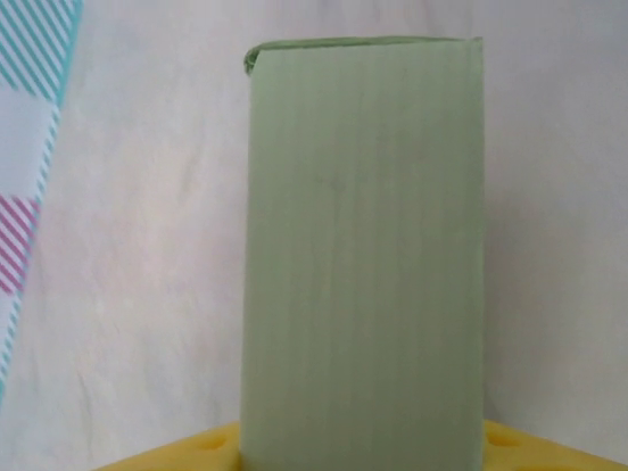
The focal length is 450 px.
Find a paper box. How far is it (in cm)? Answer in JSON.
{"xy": [363, 284], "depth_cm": 7.2}
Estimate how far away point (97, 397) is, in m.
0.297
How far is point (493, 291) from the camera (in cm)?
15.8
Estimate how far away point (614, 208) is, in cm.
13.9
